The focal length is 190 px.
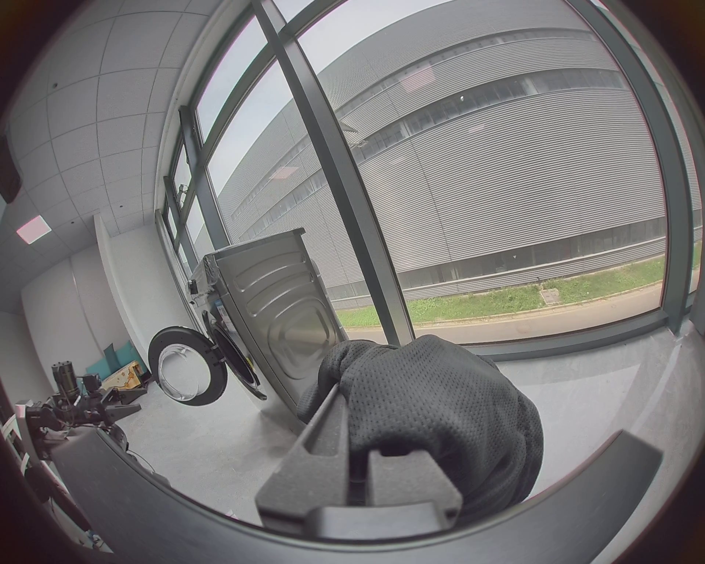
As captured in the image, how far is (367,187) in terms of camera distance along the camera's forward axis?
2.639 ft

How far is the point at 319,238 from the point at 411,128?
0.695m

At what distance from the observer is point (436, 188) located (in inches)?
26.05

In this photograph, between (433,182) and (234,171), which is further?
(234,171)

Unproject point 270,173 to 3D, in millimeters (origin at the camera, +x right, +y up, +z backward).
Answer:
(-530, 693, -1061)

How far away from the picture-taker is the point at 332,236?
3.224 ft

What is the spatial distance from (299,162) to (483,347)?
1.334 meters

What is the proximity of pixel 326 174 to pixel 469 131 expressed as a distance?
1.905 feet

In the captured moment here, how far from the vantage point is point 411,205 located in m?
0.743

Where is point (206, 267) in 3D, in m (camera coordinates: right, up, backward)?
(-0.407, 0.039, -0.449)

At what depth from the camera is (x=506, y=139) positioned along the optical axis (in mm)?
453

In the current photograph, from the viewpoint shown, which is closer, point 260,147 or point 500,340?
point 500,340

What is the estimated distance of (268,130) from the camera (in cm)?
94.0

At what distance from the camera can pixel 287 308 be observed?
0.642m

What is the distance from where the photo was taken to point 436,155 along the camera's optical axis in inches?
23.80

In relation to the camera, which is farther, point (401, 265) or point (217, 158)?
point (217, 158)

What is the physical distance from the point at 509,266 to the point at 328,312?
0.764m

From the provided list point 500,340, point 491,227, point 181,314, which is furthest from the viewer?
point 181,314

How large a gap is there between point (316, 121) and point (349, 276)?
0.754 m

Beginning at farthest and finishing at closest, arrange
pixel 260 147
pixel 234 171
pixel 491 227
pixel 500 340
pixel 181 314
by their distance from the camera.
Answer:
pixel 181 314
pixel 234 171
pixel 260 147
pixel 500 340
pixel 491 227

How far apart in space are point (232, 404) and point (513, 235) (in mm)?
1875

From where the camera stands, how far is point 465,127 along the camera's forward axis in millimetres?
510

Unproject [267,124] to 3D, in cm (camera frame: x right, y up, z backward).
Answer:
(-54.4, 99.4, -93.1)
